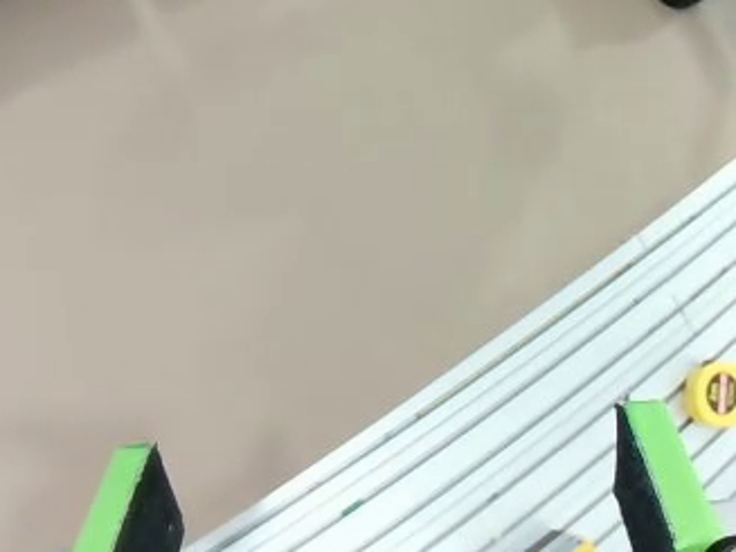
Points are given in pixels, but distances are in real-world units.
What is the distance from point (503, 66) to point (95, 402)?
13.64 inches

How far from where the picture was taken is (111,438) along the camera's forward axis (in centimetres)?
44.8

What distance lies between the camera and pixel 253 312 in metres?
0.481

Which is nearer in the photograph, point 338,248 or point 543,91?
point 338,248

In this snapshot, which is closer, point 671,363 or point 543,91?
point 543,91

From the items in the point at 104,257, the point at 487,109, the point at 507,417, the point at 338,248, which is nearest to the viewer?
the point at 104,257

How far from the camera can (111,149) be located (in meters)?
0.472

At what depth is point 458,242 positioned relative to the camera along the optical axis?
52.1 centimetres

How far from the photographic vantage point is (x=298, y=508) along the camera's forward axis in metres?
0.611

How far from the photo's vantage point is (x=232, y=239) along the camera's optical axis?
48.4 centimetres

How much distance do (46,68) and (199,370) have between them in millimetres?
207

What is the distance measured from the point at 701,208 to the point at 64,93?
579 mm

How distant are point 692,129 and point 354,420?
337mm

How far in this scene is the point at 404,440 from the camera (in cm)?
63.9

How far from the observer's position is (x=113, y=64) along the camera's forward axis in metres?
0.479

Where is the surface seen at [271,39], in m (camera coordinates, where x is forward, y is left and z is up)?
(0.508, 0.063, 0.151)

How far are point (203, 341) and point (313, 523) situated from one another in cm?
21.4

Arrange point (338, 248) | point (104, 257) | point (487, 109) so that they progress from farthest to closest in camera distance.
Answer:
point (487, 109)
point (338, 248)
point (104, 257)

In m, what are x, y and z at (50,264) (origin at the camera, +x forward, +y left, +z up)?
(0.453, 0.185, 0.005)

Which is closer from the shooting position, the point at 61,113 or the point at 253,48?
the point at 61,113

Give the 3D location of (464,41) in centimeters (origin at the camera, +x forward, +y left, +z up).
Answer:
(54.5, -6.7, 16.1)

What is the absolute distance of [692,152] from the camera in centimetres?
58.3

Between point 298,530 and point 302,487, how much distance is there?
34mm
